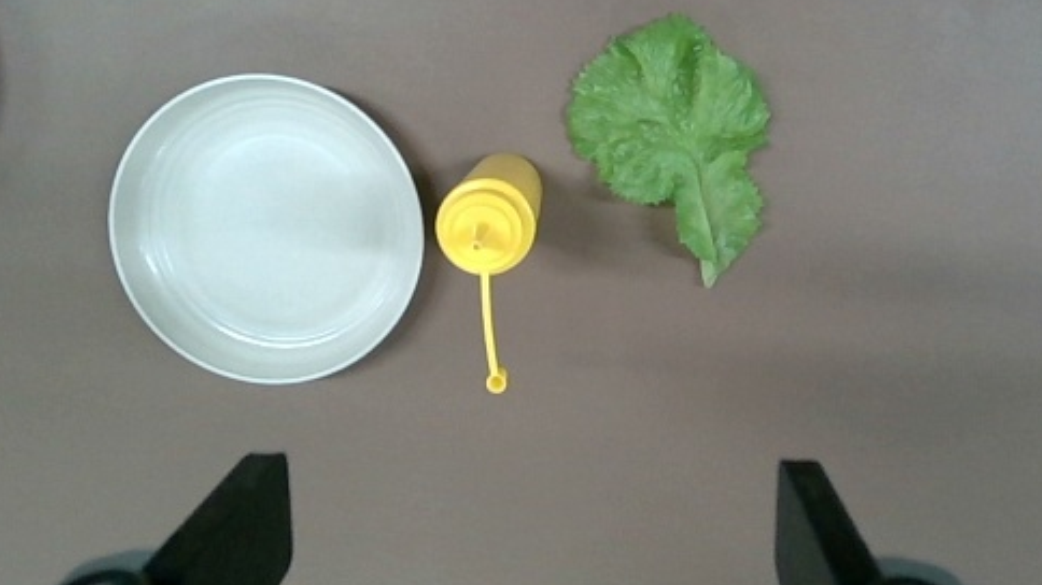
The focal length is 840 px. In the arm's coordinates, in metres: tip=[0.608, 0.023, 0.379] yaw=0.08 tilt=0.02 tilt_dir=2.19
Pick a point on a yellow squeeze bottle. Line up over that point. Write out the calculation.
Yellow squeeze bottle: pixel (487, 216)
Where the gripper would land: (580, 211)
Offset right in the image ≈ -0.040 m
Offset up in the image ≈ 0.019 m
Image right, in the arm's axes = (cos(yaw), sin(yaw)) = (cos(0.08), sin(0.08)) = (0.997, 0.080)
Image up, in the arm's axes = (-sin(yaw), cos(yaw)) = (-0.080, 0.997)
Move = offset right × image right + offset up × image up = -0.040 × (0.997, 0.080) + 0.019 × (-0.080, 0.997) = (-0.041, 0.016) m
New position = tip + move = (0.608, 0.023) + (-0.041, 0.016) = (0.567, 0.039) m
Distance to move = √((-0.041)² + 0.016²) = 0.044 m
Lined up already (within 0.02 m)? 0.044 ≥ 0.02, so no
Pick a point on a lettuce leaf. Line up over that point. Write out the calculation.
Lettuce leaf: pixel (668, 117)
Where the gripper would land: (580, 211)
Offset right in the image ≈ 0.056 m
Offset up in the image ≈ 0.061 m
Image right, in the arm's axes = (cos(yaw), sin(yaw)) = (cos(0.08), sin(0.08)) = (0.997, 0.080)
Image up, in the arm's axes = (-sin(yaw), cos(yaw)) = (-0.080, 0.997)
Move = offset right × image right + offset up × image up = 0.056 × (0.997, 0.080) + 0.061 × (-0.080, 0.997) = (0.051, 0.065) m
New position = tip + move = (0.608, 0.023) + (0.051, 0.065) = (0.659, 0.088) m
Distance to move = √(0.051² + 0.065²) = 0.083 m
Lined up already (within 0.02 m)? 0.083 ≥ 0.02, so no
